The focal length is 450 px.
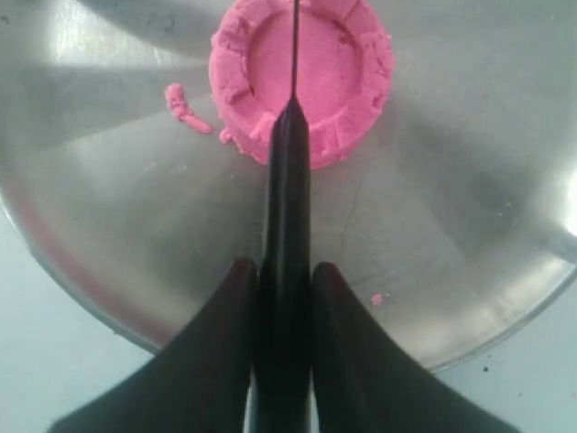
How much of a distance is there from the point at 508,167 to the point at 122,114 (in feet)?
0.522

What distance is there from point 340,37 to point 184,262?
0.339ft

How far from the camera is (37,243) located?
0.556 feet

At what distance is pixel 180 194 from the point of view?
181mm

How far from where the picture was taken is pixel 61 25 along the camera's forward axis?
0.597 ft

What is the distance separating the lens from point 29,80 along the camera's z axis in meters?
0.178

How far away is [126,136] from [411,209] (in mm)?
119

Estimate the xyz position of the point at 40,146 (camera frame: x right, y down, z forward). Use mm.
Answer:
(-96, -28, 176)

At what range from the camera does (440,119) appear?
187mm

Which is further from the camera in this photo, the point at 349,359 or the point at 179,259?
the point at 179,259

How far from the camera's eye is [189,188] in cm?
18.1

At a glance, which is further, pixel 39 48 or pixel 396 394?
pixel 39 48

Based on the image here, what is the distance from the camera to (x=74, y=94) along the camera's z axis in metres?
0.182

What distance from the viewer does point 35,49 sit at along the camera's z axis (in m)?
0.179

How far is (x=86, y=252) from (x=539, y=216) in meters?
0.178

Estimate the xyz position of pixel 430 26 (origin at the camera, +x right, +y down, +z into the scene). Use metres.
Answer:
(0.060, -0.080, 0.188)

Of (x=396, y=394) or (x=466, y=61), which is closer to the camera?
(x=396, y=394)
